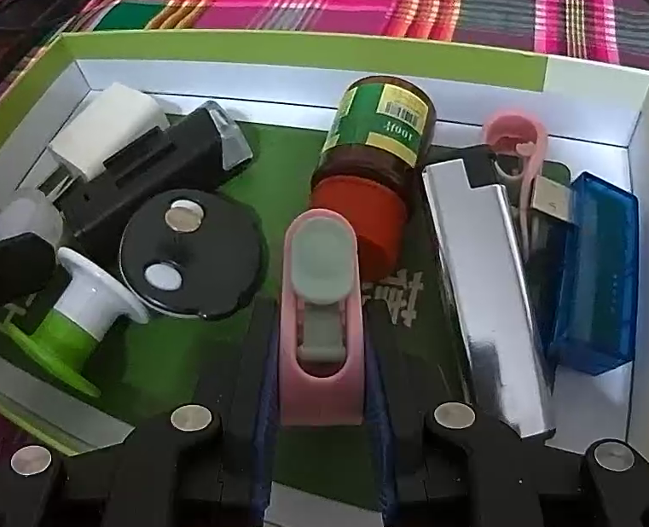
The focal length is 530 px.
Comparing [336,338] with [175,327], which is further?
[175,327]

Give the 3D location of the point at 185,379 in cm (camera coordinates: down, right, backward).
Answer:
(3.4, -3.9, -14.4)

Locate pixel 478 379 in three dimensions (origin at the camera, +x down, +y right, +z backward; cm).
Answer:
(2.8, 3.6, -12.0)

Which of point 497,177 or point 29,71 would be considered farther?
point 29,71

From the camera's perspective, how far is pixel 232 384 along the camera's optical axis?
91mm

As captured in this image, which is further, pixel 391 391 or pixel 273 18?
pixel 273 18

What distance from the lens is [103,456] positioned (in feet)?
0.245

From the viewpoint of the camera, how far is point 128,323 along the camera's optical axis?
15.6 centimetres

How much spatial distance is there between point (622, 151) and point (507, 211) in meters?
0.069

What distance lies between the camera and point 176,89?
0.667 ft

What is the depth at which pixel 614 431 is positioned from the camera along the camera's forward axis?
117 mm

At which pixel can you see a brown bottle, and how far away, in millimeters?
(375, 158), 136 millimeters

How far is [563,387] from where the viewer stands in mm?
126

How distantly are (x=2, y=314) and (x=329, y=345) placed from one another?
0.127 metres

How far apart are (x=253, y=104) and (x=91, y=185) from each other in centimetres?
7.1

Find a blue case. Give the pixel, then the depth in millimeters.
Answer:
[594,278], 122 millimeters

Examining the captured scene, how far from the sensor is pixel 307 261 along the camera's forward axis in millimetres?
118

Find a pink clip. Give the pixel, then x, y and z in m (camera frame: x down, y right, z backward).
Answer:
(320, 320), at (0.012, -0.001, -0.113)

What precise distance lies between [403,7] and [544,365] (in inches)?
6.99

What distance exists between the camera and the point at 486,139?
5.89 inches

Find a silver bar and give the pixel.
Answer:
(479, 285)
